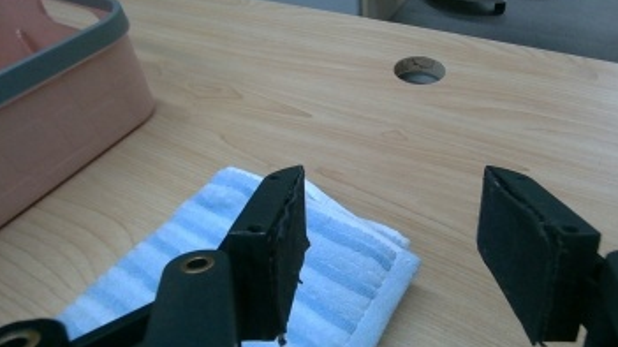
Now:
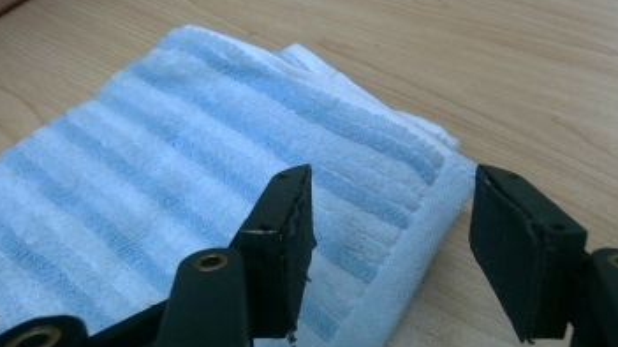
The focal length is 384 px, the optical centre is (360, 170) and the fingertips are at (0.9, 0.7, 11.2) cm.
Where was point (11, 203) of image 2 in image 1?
[129, 293]
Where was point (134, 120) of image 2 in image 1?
[200, 235]
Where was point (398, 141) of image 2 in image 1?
[368, 244]
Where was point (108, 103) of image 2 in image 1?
[181, 223]
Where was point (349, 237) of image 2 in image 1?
[339, 305]
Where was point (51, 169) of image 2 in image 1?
[150, 270]
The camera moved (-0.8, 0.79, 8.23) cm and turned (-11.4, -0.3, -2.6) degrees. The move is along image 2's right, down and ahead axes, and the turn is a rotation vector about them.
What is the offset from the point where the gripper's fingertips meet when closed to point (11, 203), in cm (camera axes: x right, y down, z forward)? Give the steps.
Same point in image 1: (129, 293)
Lens distortion: small
With the camera's turn undone = (129, 293) rotated by (11.4, 0.3, 2.6) degrees = (137, 203)
Shift in x = 137 - 11 = 126 px
Pixels from centre = 137 - 360 = -223 px
Depth = (focal length · move right - pixels from centre · move ahead) / shift = (384 · (-0.8) - (-223) · 8.23) / 126 = (-307.2 - (-1835.29)) / 126 = 1528.09 / 126 = 12.1 cm
Right of the camera = (x - centre x) · depth / focal length = (11 - 360) · 12.1 / 384 = -11.0 cm
Down from the camera = (y - centre y) · depth / focal length = (203 - 170) · 12.1 / 384 = 1.0 cm
From the fingertips = (right, down, depth) - fingertips = (-11.0, 1.0, 12.1) - (0.9, 0.7, 11.2) = (-11.9, 0.3, 0.9) cm
Between the fingers? no
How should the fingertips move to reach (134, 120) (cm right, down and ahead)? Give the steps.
Same point in image 1: (200, 235)
Lens distortion: small
With the camera's turn undone = (200, 235) rotated by (11.4, 0.3, 2.6) degrees = (203, 151)
Shift in x = 203 - 134 = 69 px
Pixels from centre = 203 - 360 = -157 px
Depth = (focal length · move right - pixels from centre · move ahead) / shift = (384 · (-0.8) - (-157) · 8.23) / 69 = (-307.2 - (-1292.11)) / 69 = 984.91 / 69 = 14.3 cm
Right of the camera = (x - centre x) · depth / focal length = (134 - 360) · 14.3 / 384 = -8.4 cm
Down from the camera = (y - centre y) · depth / focal length = (120 - 170) · 14.3 / 384 = -1.9 cm
From the fingertips = (right, down, depth) - fingertips = (-8.4, -1.9, 14.3) - (0.9, 0.7, 11.2) = (-9.3, -2.6, 3.1) cm
Between the fingers? no
